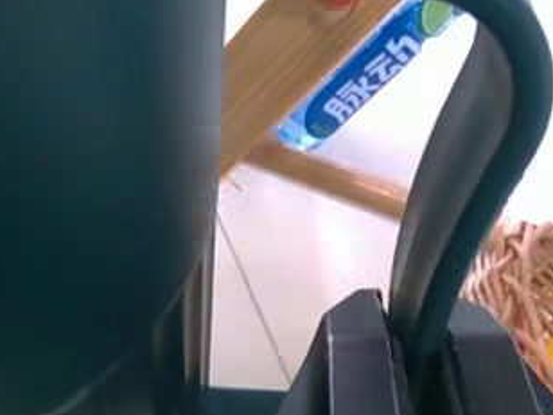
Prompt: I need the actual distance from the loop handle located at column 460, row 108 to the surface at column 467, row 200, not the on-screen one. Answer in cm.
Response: 1.0

